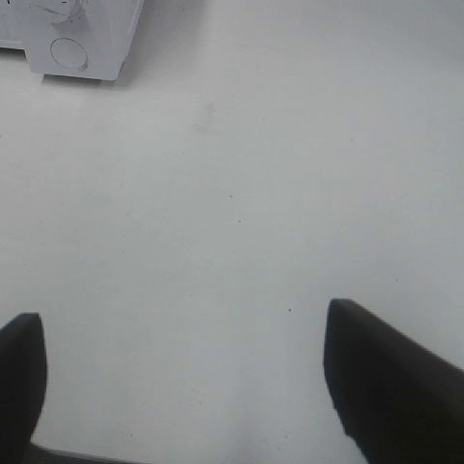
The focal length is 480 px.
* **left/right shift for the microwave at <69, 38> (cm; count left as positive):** 9.8
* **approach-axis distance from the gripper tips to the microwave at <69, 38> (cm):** 39.1
